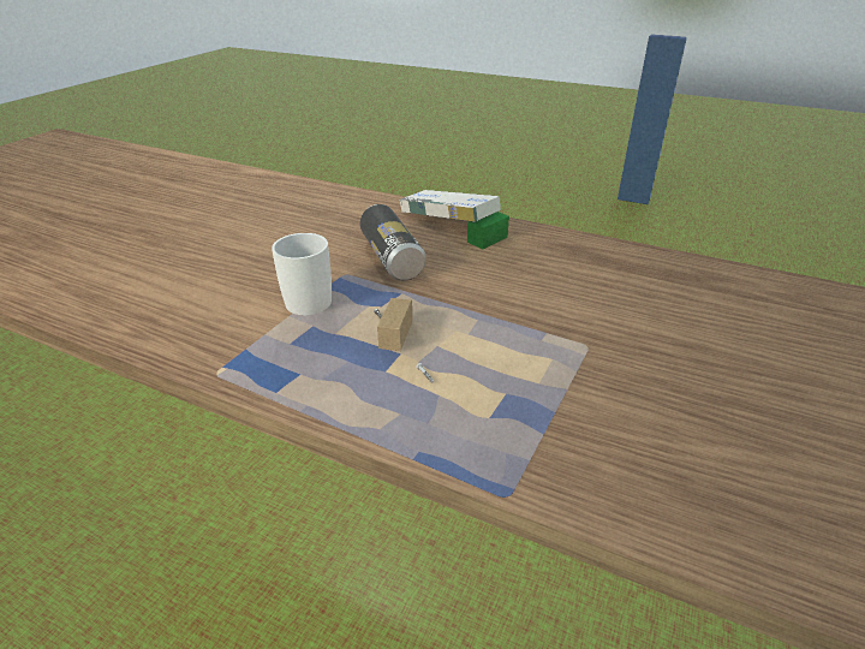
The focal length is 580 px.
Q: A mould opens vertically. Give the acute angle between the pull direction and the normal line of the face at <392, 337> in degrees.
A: 90
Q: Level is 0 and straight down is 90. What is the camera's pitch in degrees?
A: 36
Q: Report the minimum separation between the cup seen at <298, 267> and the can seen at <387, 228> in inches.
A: 2.8
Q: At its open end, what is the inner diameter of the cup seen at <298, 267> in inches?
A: 2.3
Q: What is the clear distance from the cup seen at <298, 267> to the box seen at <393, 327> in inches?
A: 3.1
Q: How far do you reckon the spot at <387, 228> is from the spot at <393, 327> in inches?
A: 7.5
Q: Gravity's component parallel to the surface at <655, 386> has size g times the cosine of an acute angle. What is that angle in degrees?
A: 90
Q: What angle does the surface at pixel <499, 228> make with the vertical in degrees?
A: 1
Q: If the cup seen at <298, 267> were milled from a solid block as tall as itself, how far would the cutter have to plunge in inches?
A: 2.9
